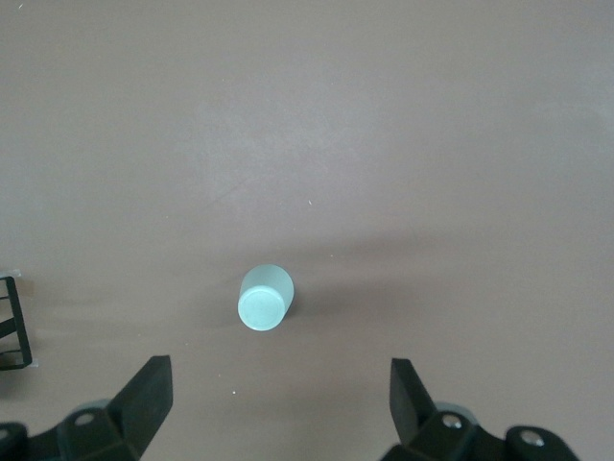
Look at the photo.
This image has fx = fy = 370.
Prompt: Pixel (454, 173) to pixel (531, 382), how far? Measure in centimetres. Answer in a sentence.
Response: Measured point to point, pixel (454, 173) and pixel (531, 382) are 33.6 cm apart.

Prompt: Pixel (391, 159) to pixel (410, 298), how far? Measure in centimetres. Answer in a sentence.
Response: Measured point to point, pixel (391, 159) and pixel (410, 298) are 19.8 cm apart.

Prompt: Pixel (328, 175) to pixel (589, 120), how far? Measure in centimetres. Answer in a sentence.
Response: Measured point to point, pixel (328, 175) and pixel (589, 120) are 36.9 cm apart.

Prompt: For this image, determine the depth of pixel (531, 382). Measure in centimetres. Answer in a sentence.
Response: The distance between the lens and pixel (531, 382) is 55.1 cm.

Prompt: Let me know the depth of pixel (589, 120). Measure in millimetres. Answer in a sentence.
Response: Along the camera's viewing axis, pixel (589, 120) is 508 mm out.

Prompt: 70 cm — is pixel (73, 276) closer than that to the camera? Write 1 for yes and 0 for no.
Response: 1

